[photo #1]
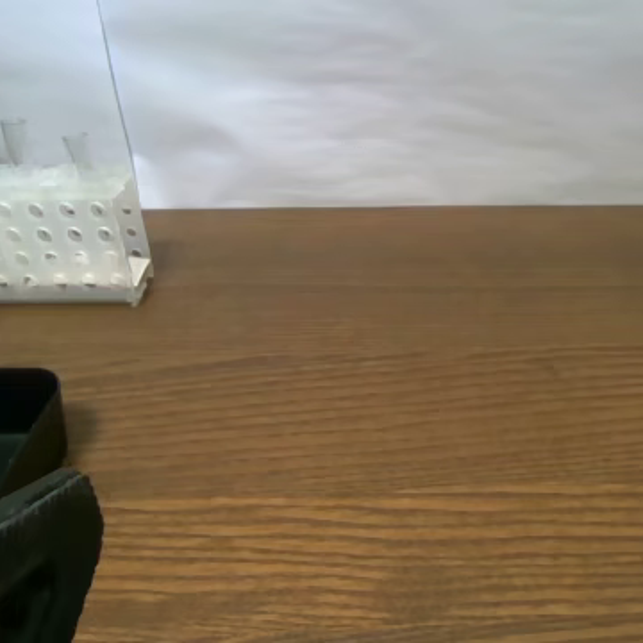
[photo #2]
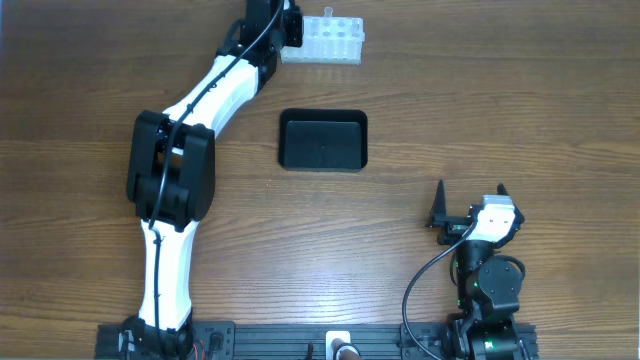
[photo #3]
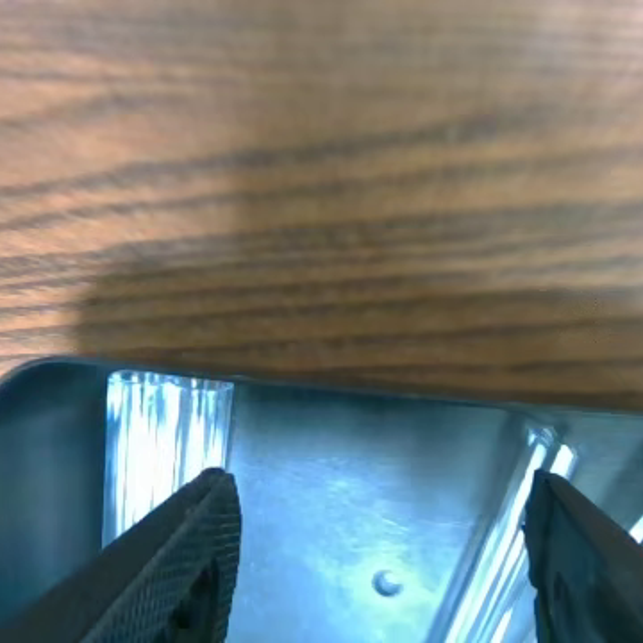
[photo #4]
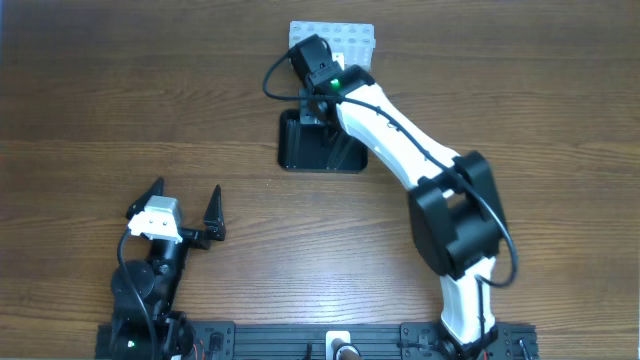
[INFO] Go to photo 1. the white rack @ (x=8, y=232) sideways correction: 11.4 inches left
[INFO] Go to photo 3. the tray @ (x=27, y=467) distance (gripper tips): 3.9 inches
